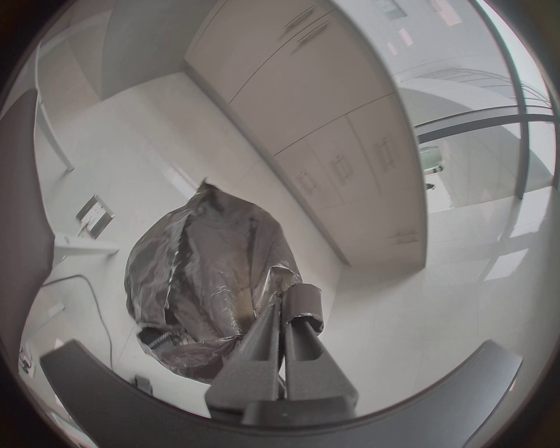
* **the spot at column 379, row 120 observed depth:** 46cm
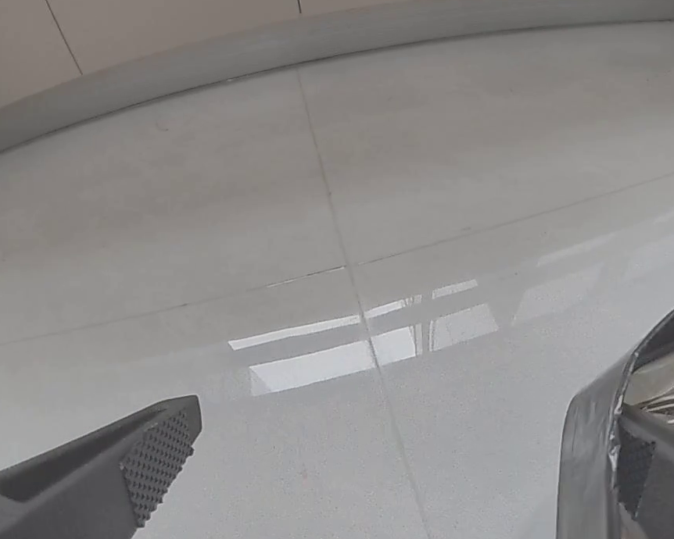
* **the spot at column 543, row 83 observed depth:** 57cm
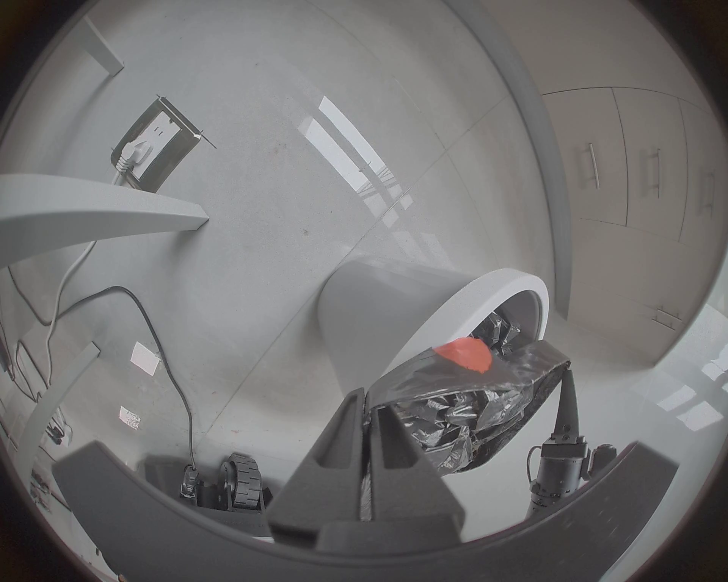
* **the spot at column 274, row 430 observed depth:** 36cm
